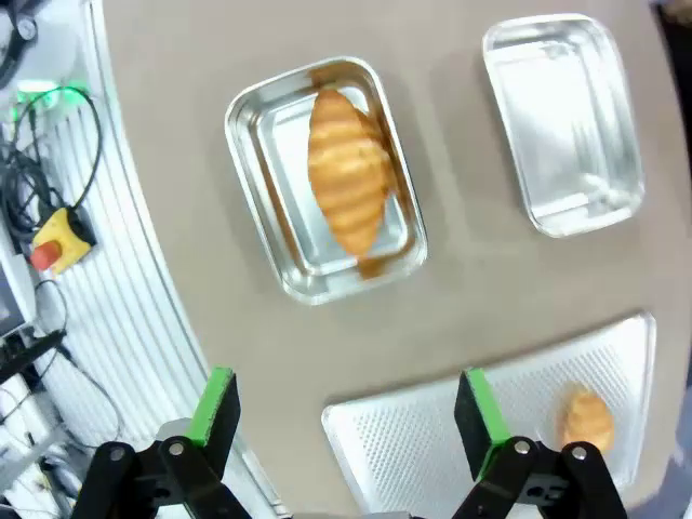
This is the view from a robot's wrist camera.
Of the pair point (156, 380) and point (351, 26), the one farther out is point (156, 380).
The z-distance from the camera to point (624, 227) is thirty-four centimetres.
The 3D distance between point (156, 380) and point (203, 132) comes to forty-four centimetres.
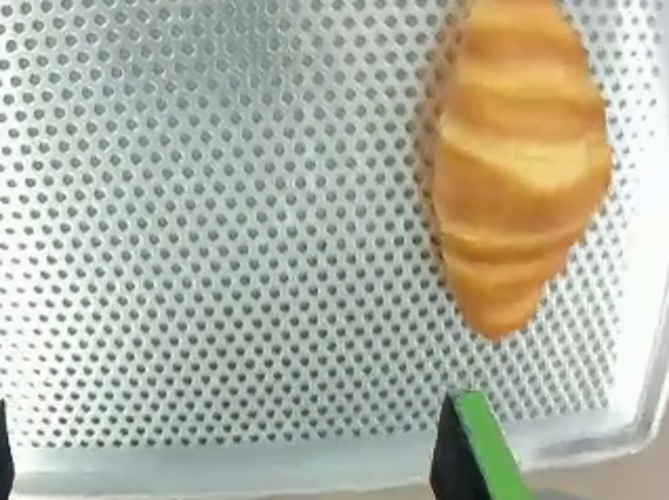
The z-distance from the camera to point (295, 475) is thirty-six centimetres.
The 3D distance between point (474, 32) and point (217, 106) comes to ten centimetres.
